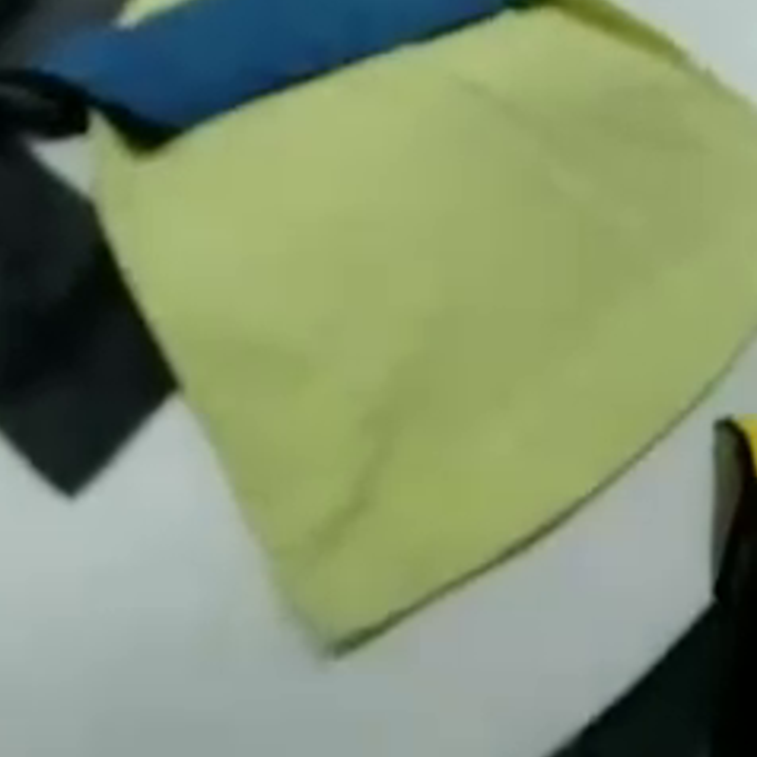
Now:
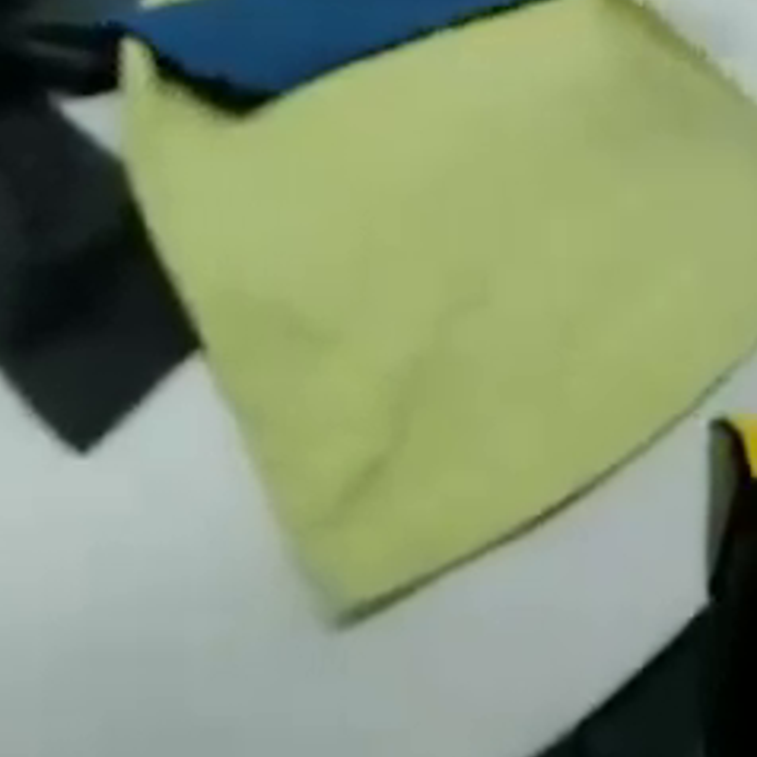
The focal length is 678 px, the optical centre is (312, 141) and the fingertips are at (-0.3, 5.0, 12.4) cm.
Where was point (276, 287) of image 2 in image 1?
[252, 317]
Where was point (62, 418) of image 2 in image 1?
[48, 462]
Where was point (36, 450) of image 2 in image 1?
[25, 493]
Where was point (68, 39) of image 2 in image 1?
[34, 80]
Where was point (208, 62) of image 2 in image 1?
[172, 90]
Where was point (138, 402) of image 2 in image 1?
[121, 445]
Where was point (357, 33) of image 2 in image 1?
[323, 50]
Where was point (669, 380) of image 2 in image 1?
[655, 389]
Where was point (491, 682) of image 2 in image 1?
[487, 702]
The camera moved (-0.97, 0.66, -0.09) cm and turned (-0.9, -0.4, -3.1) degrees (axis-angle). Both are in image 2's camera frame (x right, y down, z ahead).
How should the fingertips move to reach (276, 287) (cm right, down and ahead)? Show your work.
In image 1: (252, 317)
Lens distortion: too large to triangulate
Depth by eye: about 23.0 cm
Right of the camera = (x - centre x) * depth / focal length = (276 - 312) * 23.0 / 678 = -1.2 cm
Down from the camera = (y - centre y) * depth / focal length = (287 - 141) * 23.0 / 678 = 5.0 cm
Offset = (right, down, depth) - fingertips = (-1.2, 5.0, 23.0) - (-0.3, 5.0, 12.4) = (-0.9, 0.0, 10.6) cm
Between the fingers? no
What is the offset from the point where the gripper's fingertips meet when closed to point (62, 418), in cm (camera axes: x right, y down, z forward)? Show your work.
In image 1: (48, 462)
Lens distortion: too large to triangulate
Depth by eye: about 18.3 cm
Right of the camera: about -7.6 cm
Down from the camera: about 8.4 cm
Offset = (right, down, depth) - fingertips = (-7.6, 8.4, 18.3) - (-0.3, 5.0, 12.4) = (-7.3, 3.4, 5.9) cm
Between the fingers? no
